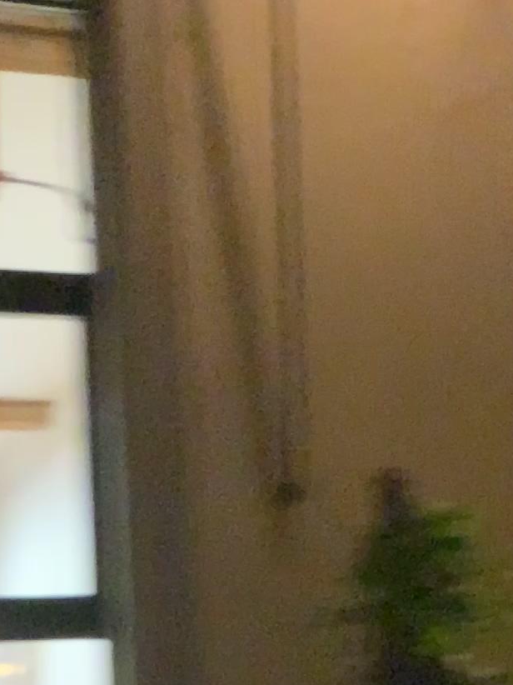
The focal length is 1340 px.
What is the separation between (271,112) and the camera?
142 inches

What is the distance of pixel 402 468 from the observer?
339 centimetres

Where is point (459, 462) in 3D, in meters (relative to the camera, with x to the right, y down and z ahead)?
(0.52, 0.31, 3.44)

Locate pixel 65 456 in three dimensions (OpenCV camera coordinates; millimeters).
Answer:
(-463, 276, 3250)

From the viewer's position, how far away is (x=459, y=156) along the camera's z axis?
373cm

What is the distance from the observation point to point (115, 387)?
335 centimetres

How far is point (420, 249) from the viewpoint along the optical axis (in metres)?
3.63

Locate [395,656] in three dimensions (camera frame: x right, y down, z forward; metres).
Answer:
(0.32, 0.72, 3.03)

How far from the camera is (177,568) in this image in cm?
324

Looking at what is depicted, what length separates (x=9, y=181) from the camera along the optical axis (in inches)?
137

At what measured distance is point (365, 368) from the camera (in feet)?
11.4

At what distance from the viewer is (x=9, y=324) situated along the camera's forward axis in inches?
131

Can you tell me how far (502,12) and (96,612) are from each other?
6.71 feet
